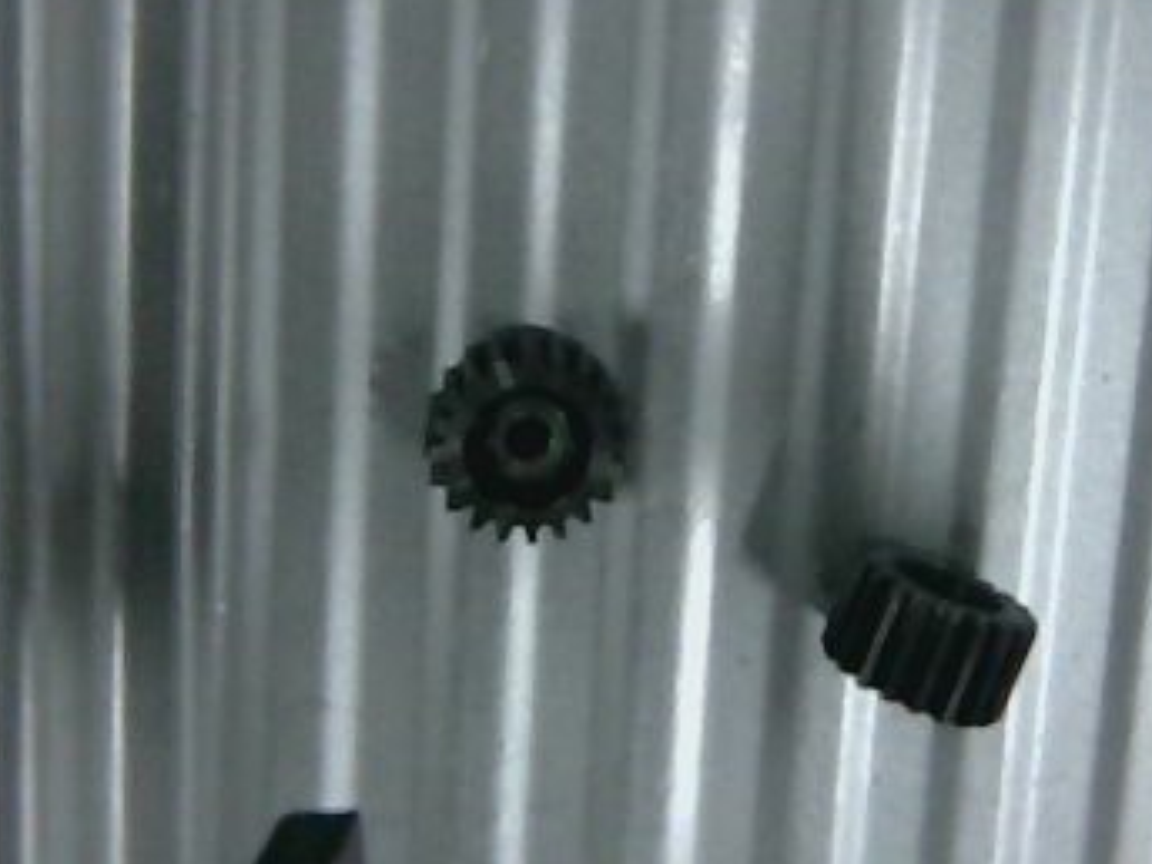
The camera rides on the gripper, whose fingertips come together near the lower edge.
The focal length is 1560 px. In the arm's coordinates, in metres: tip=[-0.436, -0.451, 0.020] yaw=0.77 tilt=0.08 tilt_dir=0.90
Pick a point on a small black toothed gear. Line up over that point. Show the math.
Small black toothed gear: at (524, 426)
Spot straight below the gripper: (796, 741)
Gap right in the picture ≈ -0.031 m
Gap up in the picture ≈ 0.041 m
Picture right, in the arm's axes = (cos(yaw), sin(yaw)) = (cos(0.77), sin(0.77)) = (0.718, 0.696)
Picture up, in the arm's axes = (-sin(yaw), cos(yaw)) = (-0.696, 0.718)
Move = gap right × picture right + gap up × picture up = -0.031 × (0.718, 0.696) + 0.041 × (-0.696, 0.718) = (-0.051, 0.008) m
New position = tip + move = (-0.436, -0.451) + (-0.051, 0.008) = (-0.487, -0.443) m
Length of the move = √((-0.051)² + 0.008²) = 0.052 m
Lined up before moving (within 0.02 m)? 0.052 ≥ 0.02, so no
